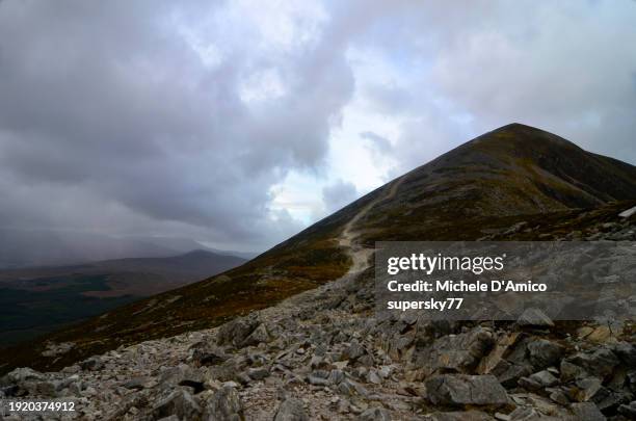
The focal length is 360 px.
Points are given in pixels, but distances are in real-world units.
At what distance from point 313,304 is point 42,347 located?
186ft

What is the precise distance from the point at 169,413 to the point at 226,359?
7.08 metres

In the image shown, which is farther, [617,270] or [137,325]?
[137,325]

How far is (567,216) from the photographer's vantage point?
40469mm

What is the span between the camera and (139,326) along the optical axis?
57938 millimetres

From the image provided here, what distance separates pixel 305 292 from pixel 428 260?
24479 mm

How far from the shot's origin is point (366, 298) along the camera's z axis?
33656 millimetres

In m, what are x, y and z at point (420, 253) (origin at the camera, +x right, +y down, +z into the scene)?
(11.90, 4.96, 41.91)

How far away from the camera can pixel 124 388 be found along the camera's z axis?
1691cm

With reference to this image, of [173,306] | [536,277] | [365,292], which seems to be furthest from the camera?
[173,306]

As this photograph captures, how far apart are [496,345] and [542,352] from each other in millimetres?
1726

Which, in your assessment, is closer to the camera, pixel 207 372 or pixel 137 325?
pixel 207 372

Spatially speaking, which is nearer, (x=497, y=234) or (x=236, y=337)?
(x=236, y=337)

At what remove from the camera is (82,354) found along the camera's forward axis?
43562mm

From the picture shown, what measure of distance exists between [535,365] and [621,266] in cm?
1004

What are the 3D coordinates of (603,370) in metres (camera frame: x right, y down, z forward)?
(9.23, 5.18, 11.66)

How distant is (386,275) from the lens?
126 ft

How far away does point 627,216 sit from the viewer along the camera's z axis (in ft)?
95.7

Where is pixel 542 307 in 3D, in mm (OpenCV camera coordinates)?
(10605, 4556, 16984)

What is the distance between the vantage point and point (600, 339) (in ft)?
44.7

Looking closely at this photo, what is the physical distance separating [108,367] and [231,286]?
4827 centimetres

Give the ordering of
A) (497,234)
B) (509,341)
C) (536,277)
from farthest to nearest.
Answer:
(497,234)
(536,277)
(509,341)

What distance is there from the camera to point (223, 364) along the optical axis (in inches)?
664
